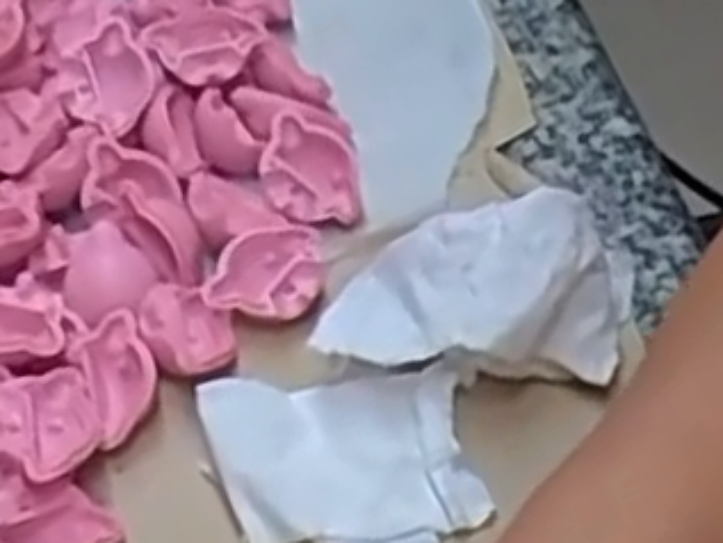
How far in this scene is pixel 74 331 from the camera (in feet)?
1.371

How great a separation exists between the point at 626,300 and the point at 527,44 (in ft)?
0.398

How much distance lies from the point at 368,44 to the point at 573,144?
84mm

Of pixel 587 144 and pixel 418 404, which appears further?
pixel 587 144

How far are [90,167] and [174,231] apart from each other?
1.51 inches

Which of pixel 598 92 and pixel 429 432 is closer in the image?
pixel 429 432

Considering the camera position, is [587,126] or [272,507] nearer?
[272,507]

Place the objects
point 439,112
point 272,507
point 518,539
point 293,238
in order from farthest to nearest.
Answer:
point 439,112
point 293,238
point 272,507
point 518,539

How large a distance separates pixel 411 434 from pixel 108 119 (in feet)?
0.462

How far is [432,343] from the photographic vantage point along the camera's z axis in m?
0.390

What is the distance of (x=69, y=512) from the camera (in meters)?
0.382

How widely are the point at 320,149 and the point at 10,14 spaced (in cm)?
10.3

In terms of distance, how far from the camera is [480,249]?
39.5cm

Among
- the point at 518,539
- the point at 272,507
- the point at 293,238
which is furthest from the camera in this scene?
the point at 293,238

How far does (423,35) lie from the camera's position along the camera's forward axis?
0.516 m

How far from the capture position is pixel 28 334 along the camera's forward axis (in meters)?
0.405

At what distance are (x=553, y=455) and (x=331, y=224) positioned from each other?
4.12 inches

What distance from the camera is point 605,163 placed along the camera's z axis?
0.469m

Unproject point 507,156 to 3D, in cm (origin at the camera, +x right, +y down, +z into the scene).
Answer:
(4.6, -3.6, 47.3)

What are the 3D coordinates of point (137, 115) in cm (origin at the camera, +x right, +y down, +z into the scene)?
(-6.7, -4.7, 46.0)

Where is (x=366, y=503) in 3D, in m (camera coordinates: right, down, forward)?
(0.001, 0.059, 0.382)

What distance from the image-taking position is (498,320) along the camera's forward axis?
15.14 inches

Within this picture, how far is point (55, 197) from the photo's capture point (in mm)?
450
